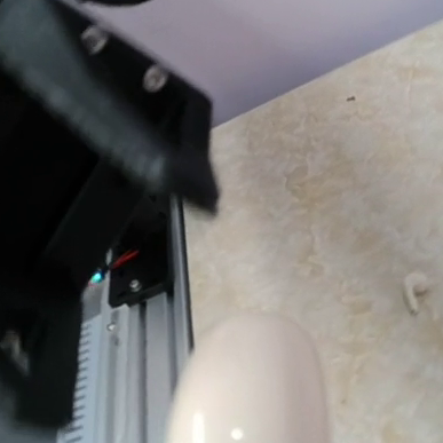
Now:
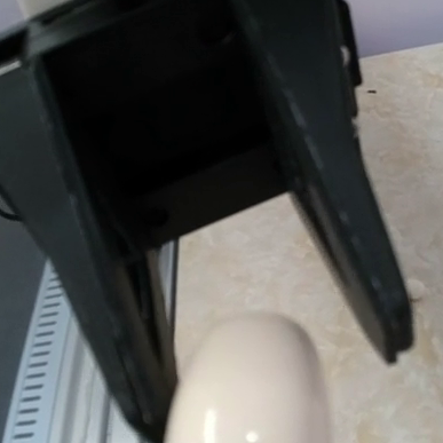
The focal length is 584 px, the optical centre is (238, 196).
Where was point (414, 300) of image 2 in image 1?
[420, 294]
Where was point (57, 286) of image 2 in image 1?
[84, 352]
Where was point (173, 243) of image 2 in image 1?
[183, 288]
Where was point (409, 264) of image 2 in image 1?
[410, 259]
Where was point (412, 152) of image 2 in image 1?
[398, 148]
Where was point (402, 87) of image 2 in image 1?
[379, 87]
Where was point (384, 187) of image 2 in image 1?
[375, 188]
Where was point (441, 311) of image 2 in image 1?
out of view
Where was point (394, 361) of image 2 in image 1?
on the gripper
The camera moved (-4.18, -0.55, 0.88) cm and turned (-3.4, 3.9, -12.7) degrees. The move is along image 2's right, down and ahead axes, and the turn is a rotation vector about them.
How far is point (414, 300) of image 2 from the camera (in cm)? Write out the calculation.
In image 1: (420, 294)
Lens distortion: too large to triangulate
Depth: about 42.4 cm
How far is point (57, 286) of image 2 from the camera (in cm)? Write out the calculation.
In image 1: (84, 352)
Lens distortion: too large to triangulate
Depth: about 52.1 cm
